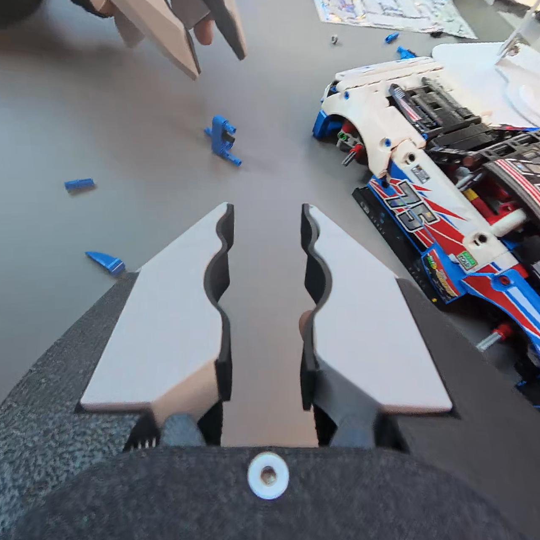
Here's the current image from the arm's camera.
Measured in 3D, the distance from the spot at (x=136, y=246) to the spot at (x=371, y=437) is 7 inches.
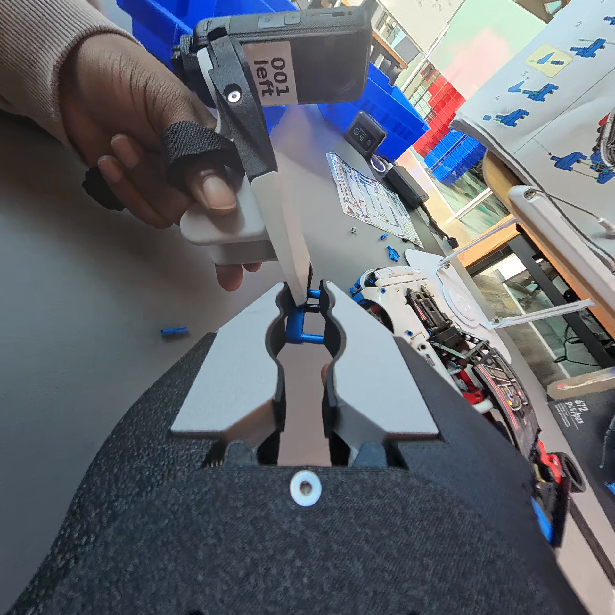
Measured in 3D, the distance from the spot at (x=536, y=279) to the spot at (x=463, y=427) is 71 inches.
